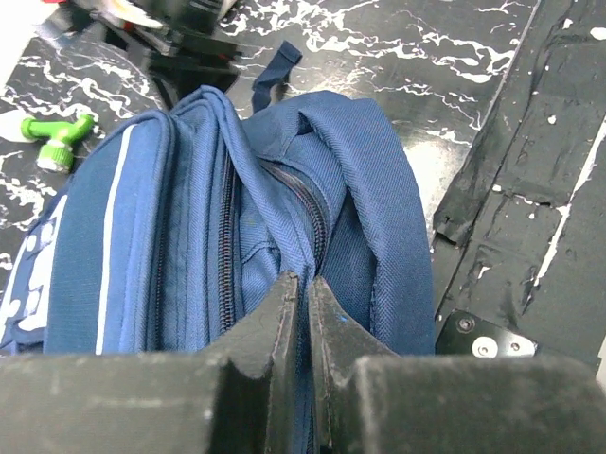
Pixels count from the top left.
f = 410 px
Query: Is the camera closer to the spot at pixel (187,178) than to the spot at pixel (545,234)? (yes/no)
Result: yes
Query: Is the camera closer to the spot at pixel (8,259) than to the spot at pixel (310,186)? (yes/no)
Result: no
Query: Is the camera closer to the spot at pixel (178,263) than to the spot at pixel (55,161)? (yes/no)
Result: yes
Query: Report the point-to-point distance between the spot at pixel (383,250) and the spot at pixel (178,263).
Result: around 8.2 cm
